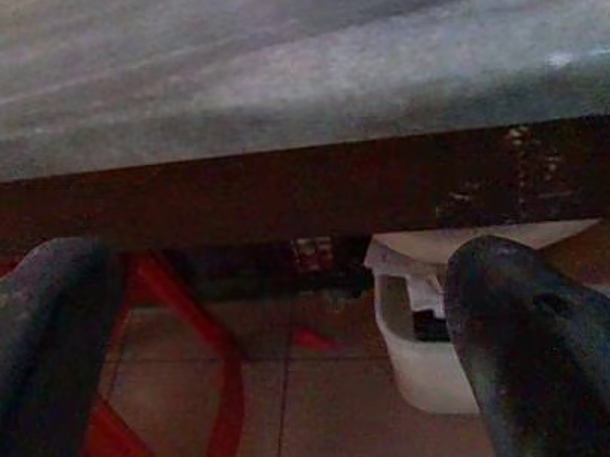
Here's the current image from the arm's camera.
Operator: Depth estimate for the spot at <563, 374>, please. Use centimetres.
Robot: 7 centimetres
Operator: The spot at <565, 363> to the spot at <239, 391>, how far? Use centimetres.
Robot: 83 centimetres
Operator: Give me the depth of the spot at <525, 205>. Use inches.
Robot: 7 inches
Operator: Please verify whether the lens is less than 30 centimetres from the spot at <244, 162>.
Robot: Yes
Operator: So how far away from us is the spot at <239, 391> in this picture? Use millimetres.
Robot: 865 millimetres
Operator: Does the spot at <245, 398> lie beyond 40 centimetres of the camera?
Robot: Yes
